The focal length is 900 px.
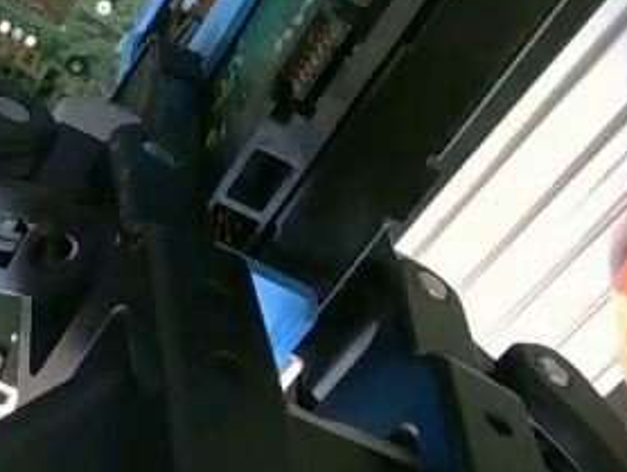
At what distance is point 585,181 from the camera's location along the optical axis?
540 mm

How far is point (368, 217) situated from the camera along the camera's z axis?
0.431ft

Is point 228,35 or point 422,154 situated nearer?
point 422,154

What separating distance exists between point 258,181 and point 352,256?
0.02 metres

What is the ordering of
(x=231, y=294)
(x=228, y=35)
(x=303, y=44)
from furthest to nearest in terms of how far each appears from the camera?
(x=228, y=35)
(x=303, y=44)
(x=231, y=294)

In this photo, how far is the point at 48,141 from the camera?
0.11 metres

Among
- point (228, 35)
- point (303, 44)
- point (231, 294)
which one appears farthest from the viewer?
point (228, 35)

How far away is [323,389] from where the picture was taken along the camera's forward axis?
131mm

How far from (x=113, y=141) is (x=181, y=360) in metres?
0.05

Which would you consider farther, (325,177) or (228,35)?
(228,35)

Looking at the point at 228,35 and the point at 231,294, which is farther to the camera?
the point at 228,35

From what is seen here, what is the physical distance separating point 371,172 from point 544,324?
49.4 centimetres

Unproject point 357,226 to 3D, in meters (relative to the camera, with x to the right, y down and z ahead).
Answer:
(0.006, -0.001, 0.132)

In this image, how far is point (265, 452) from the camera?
7.9 cm

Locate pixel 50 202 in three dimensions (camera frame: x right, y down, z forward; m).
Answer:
(-0.033, -0.004, 0.108)

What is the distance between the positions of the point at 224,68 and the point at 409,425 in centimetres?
7.0

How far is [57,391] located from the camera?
3.27 inches

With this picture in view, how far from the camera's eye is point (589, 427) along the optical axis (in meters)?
0.12

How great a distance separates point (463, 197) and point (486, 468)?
0.46 m

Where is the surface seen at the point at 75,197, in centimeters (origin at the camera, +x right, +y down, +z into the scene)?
(-3.1, -0.5, 11.4)

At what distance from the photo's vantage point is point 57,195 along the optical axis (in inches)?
4.36

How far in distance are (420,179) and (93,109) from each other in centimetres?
4.8

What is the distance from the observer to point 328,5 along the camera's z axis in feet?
0.39
